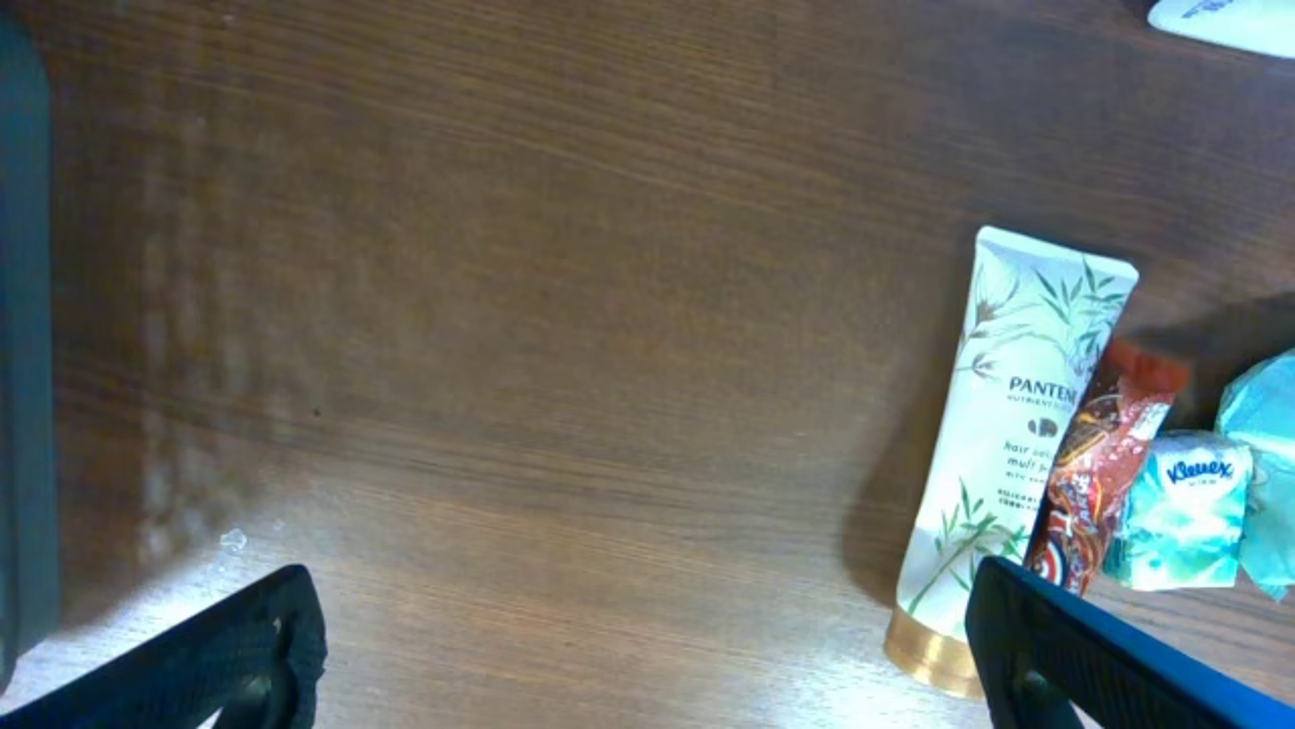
Lengthwise, the green packet at column 1176, row 545 comes in at around 0.078 m.
The physical width of the green packet at column 1176, row 545 comes out to 0.053 m.
The camera sees the green packet at column 1176, row 545 at a depth of 0.312 m.
